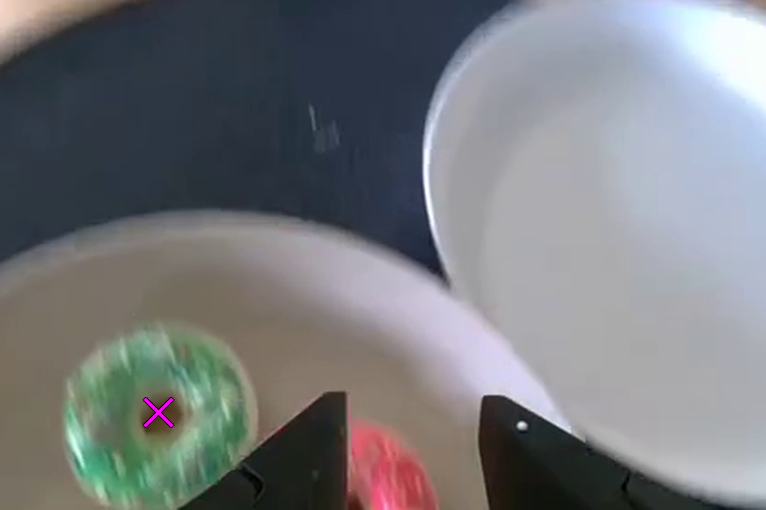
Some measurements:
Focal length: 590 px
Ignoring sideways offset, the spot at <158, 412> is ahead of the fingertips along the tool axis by 46 mm.
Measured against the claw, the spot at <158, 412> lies left.
